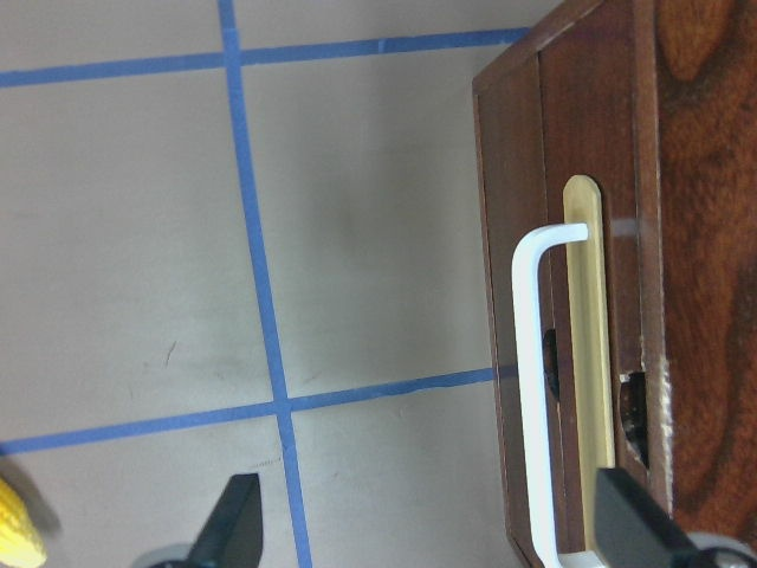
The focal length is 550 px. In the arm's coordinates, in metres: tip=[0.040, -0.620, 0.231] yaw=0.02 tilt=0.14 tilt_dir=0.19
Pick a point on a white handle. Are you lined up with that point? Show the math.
White handle: pixel (529, 251)
Spot straight below the gripper: (355, 337)
Offset right in the image ≈ 0.061 m
Offset up in the image ≈ 0.064 m
Image right, in the arm's axes = (cos(yaw), sin(yaw)) = (cos(0.02), sin(0.02)) = (1.000, 0.020)
Image up, in the arm's axes = (-sin(yaw), cos(yaw)) = (-0.020, 1.000)
Move = offset right * image right + offset up * image up = 0.061 * (1.000, 0.020) + 0.064 * (-0.020, 1.000) = (0.060, 0.065) m
Target = tip + move = (0.040, -0.620) + (0.060, 0.065) = (0.100, -0.555) m
Length of the move = sqrt(0.060^2 + 0.065^2) = 0.088 m
Lined up (within 0.02 m)? 0.088 >= 0.02, so no
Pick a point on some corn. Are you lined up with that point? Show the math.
Corn: pixel (21, 549)
Spot straight below the gripper: (355, 337)
Offset right in the image ≈ -0.232 m
Offset up in the image ≈ -0.133 m
Image right, in the arm's axes = (cos(yaw), sin(yaw)) = (cos(0.02), sin(0.02)) = (1.000, 0.020)
Image up, in the arm's axes = (-sin(yaw), cos(yaw)) = (-0.020, 1.000)
Move = offset right * image right + offset up * image up = -0.232 * (1.000, 0.020) + (-0.133) * (-0.020, 1.000) = (-0.229, -0.138) m
Target = tip + move = (0.040, -0.620) + (-0.229, -0.138) = (-0.189, -0.758) m
Length of the move = sqrt((-0.229)^2 + (-0.138)^2) = 0.267 m
Lined up (within 0.02 m)? 0.267 >= 0.02, so no
